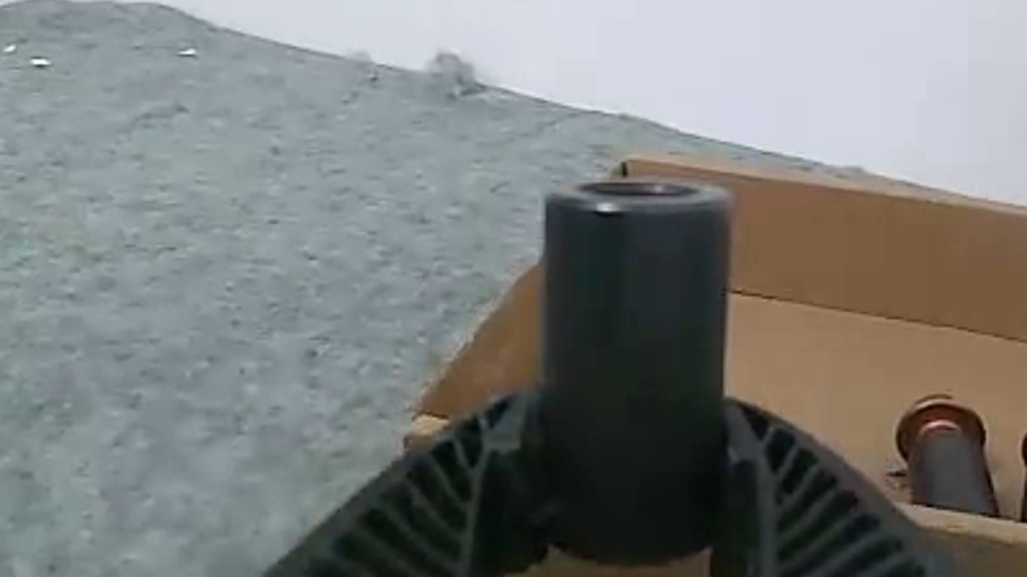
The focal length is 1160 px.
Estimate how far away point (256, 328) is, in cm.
33.0
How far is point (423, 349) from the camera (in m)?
0.323
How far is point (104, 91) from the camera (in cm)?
50.9
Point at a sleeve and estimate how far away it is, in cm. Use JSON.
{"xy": [637, 367], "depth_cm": 11.2}
